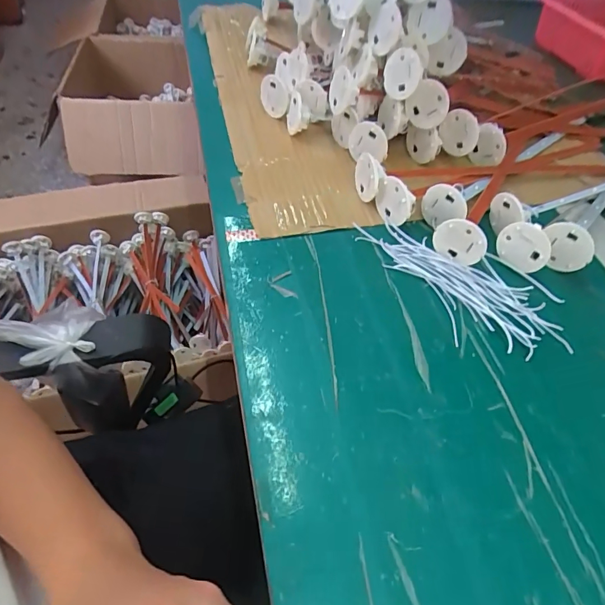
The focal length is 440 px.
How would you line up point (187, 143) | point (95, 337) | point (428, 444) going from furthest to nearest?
point (187, 143) > point (95, 337) > point (428, 444)

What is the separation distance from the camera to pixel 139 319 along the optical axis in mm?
476

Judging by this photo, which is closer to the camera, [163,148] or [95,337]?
[95,337]

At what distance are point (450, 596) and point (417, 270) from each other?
0.676 feet

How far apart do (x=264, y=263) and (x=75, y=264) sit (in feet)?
2.32

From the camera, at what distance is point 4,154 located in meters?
1.34

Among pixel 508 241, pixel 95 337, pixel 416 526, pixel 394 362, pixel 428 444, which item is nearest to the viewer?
pixel 416 526

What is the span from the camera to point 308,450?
248 mm

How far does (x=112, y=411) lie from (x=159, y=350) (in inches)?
4.14

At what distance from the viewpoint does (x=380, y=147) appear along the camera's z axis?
390 mm

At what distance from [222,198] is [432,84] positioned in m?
0.20

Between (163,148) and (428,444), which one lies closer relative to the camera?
(428,444)

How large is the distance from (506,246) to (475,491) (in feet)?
0.60

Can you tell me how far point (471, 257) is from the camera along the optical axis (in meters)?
0.33

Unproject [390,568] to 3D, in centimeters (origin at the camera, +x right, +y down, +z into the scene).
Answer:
(4.3, 13.1, 21.6)

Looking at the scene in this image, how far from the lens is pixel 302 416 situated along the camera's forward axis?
25.9 cm

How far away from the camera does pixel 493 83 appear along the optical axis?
17.83 inches

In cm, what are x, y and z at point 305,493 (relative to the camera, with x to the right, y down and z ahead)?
(0.1, 10.2, 23.5)

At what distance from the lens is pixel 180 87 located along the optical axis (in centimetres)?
133.6

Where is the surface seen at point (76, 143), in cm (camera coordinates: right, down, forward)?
(-58.9, -41.5, 114.5)

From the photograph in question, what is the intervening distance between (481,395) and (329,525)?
0.12 metres

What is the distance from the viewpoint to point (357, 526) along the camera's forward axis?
0.23 meters
